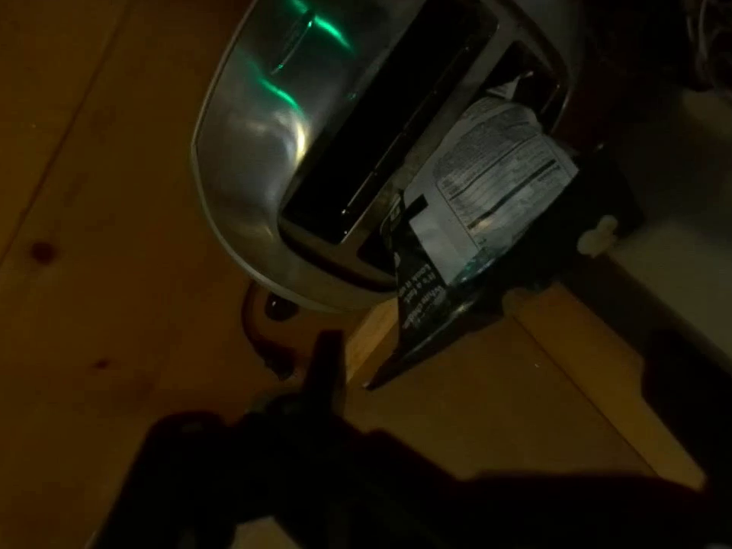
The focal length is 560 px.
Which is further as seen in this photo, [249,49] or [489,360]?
[489,360]

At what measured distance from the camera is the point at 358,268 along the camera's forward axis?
325mm

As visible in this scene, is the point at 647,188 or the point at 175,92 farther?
the point at 647,188

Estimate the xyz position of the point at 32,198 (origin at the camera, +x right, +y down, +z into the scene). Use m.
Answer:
(-0.246, -0.056, 0.428)

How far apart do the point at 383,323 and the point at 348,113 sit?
1.019 feet

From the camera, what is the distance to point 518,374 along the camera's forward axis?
422 millimetres

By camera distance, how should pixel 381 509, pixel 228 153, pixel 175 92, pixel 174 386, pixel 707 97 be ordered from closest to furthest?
pixel 381 509 → pixel 228 153 → pixel 175 92 → pixel 707 97 → pixel 174 386

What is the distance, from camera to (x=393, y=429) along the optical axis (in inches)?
19.77

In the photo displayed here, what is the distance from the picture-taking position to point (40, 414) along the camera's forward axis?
0.535 metres

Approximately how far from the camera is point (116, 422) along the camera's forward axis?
0.567 m

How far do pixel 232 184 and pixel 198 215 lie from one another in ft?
0.505

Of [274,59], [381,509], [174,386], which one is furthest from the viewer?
[174,386]

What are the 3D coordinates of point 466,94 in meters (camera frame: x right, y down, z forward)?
(0.052, -0.092, 0.286)

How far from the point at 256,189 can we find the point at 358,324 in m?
0.304

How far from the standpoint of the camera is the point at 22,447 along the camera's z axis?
548 millimetres

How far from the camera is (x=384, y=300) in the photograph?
13.52 inches

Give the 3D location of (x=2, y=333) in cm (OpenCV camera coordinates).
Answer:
(-30.1, 4.9, 48.0)

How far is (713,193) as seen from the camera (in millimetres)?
463

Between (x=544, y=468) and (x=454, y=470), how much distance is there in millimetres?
82

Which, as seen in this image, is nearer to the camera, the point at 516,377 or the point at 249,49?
the point at 249,49

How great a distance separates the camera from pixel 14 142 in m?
0.404

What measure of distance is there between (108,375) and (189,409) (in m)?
0.090

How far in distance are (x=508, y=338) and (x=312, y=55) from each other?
0.267m
